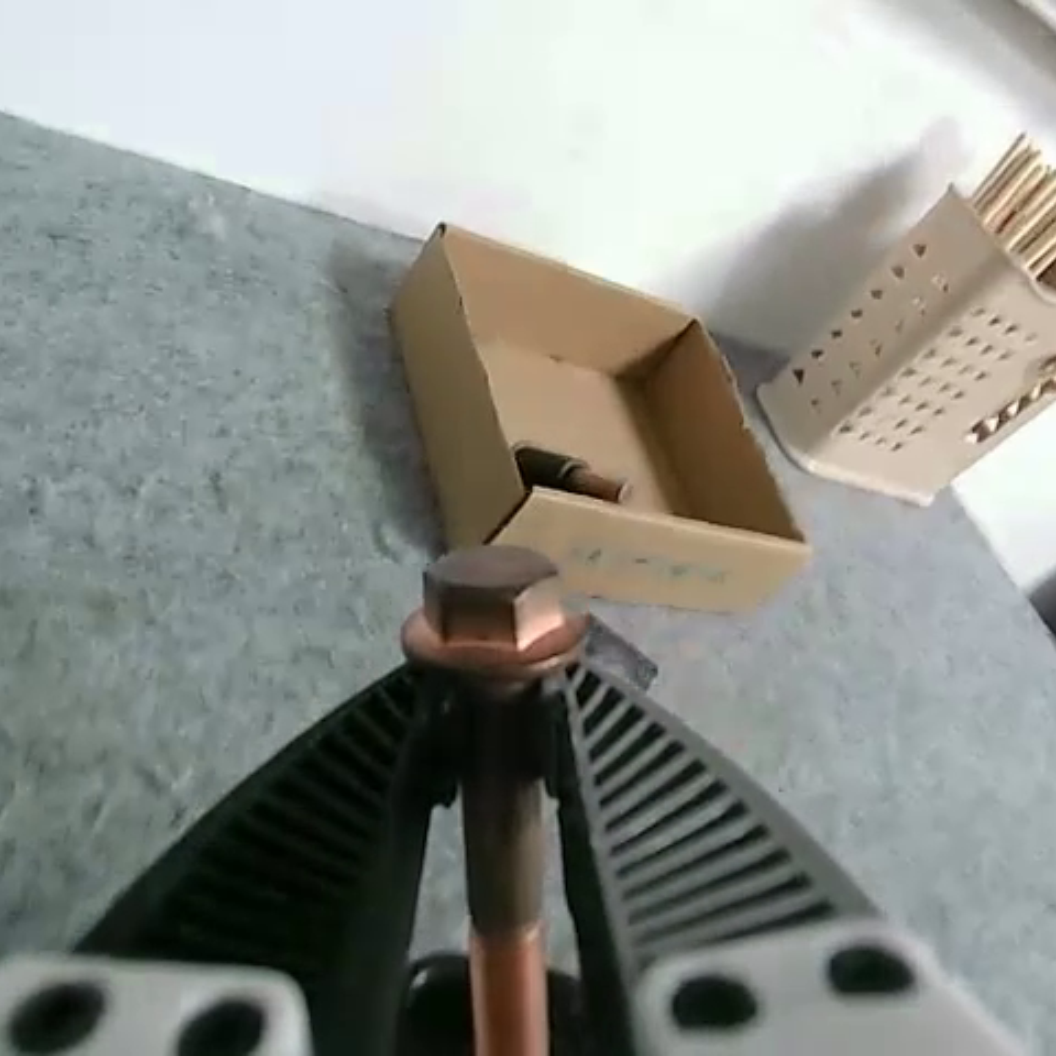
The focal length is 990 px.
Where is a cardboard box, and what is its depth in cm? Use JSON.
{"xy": [469, 355], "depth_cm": 38.7}
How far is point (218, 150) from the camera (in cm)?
44.0
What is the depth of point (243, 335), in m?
0.393
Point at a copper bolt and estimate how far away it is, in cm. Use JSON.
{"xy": [493, 628], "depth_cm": 11.7}
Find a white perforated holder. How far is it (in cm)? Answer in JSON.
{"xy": [929, 355], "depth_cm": 52.9}
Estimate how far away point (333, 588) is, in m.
0.337
